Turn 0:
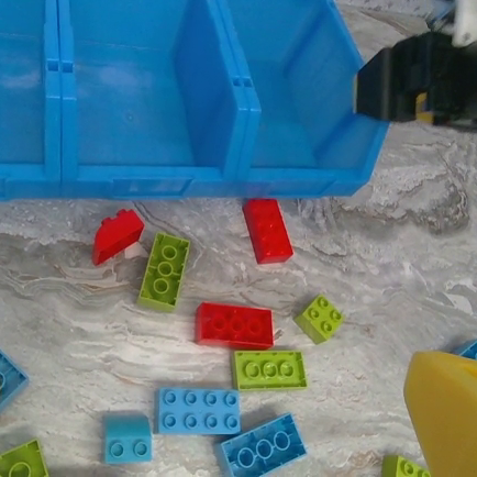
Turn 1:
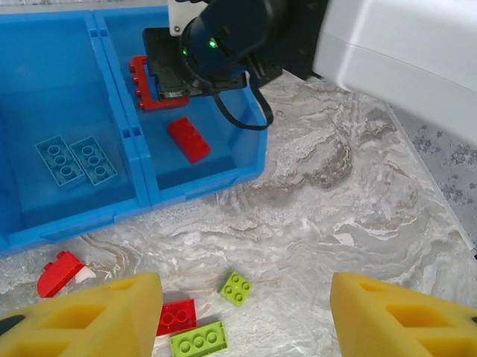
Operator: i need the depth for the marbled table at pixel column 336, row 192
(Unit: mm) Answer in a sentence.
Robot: The camera depth at the marbled table at pixel column 336, row 192 is 477 millimetres.
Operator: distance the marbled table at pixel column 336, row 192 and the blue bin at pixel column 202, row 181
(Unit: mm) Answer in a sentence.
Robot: The real-world distance between the marbled table at pixel column 336, row 192 and the blue bin at pixel column 202, row 181 is approximately 234 millimetres.
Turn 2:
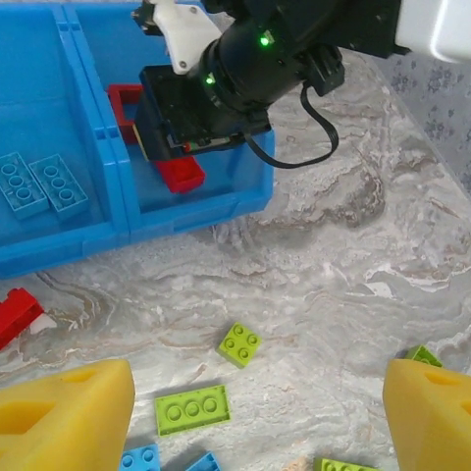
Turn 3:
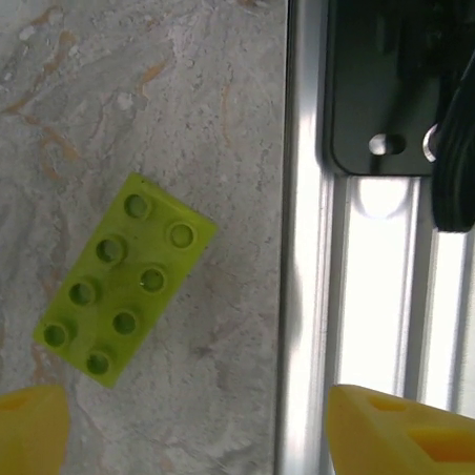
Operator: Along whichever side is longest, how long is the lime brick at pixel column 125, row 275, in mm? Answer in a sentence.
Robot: The actual length of the lime brick at pixel column 125, row 275 is close to 63 millimetres.
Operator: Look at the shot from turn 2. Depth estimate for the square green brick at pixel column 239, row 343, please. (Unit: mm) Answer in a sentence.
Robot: The distance between the lens and the square green brick at pixel column 239, row 343 is 367 millimetres.
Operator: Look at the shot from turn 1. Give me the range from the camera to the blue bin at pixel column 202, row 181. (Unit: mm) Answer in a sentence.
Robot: The camera is separated from the blue bin at pixel column 202, row 181 by 363 millimetres.
